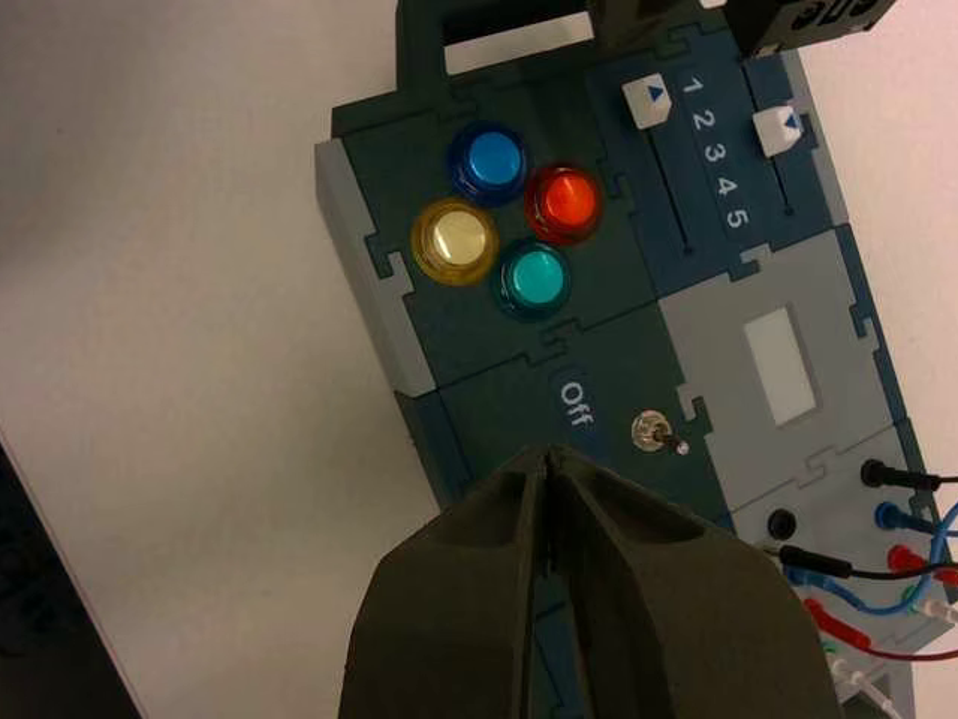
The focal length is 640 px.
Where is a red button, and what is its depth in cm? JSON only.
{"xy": [562, 195], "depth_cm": 24.6}
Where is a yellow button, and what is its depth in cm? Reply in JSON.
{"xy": [452, 232], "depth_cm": 23.5}
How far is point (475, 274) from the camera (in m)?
0.244
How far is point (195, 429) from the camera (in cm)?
29.9
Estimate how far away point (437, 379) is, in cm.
24.2
